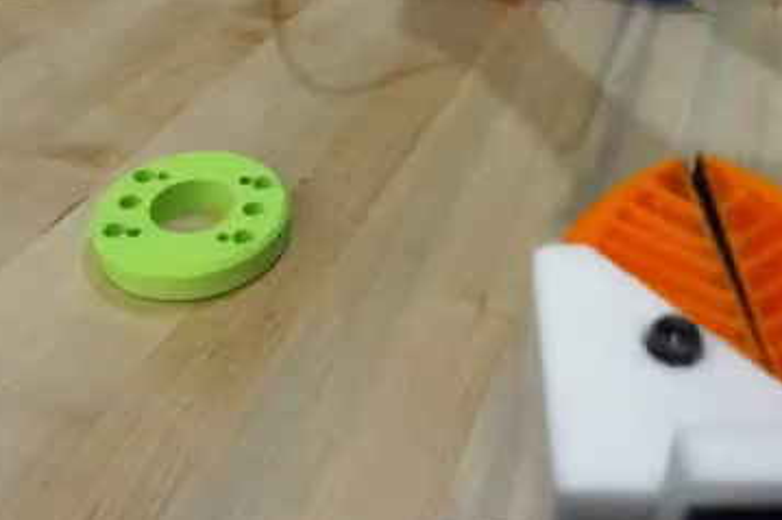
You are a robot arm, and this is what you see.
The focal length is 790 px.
Q: Is the lime-green disc small enough across to fit a 17 centimetres opening? Reply YES or NO.
A: YES
Q: Need depth of the lime-green disc from the camera. [centimeters] Round it. Say it as you would aloud.
A: thirty-nine centimetres
